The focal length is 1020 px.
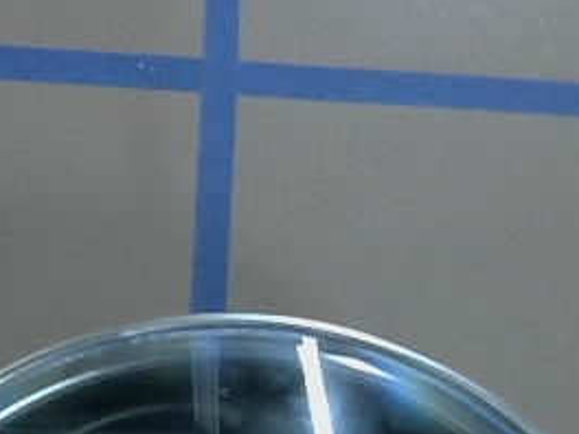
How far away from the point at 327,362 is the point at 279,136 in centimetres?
9.5

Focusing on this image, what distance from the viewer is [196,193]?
0.29 metres

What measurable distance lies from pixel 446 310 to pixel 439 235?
2.1cm

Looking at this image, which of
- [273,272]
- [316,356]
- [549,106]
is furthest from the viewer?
[549,106]

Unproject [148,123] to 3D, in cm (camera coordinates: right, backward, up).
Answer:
(-4.0, -28.8, 2.6)

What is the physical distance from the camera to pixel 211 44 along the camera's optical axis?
295mm

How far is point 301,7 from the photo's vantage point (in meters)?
0.30

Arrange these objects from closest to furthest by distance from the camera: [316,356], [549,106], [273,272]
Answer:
[316,356]
[273,272]
[549,106]

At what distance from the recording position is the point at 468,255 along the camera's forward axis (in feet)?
0.97

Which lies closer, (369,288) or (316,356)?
(316,356)

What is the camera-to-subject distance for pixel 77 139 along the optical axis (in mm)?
284

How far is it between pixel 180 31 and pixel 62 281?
79mm

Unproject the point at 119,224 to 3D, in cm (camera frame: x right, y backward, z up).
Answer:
(-4.7, -28.1, -0.2)

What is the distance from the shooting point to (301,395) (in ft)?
0.74

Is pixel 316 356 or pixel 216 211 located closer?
pixel 316 356

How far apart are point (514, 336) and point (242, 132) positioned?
0.10 m

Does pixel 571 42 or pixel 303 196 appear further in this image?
pixel 571 42

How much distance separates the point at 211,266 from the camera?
0.28 metres

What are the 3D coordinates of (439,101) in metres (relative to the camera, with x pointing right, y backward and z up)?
(0.042, -0.302, 0.032)

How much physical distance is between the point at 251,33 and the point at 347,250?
68mm

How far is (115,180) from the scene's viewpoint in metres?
0.28

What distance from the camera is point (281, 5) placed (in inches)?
11.84

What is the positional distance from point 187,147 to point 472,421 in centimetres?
11.9
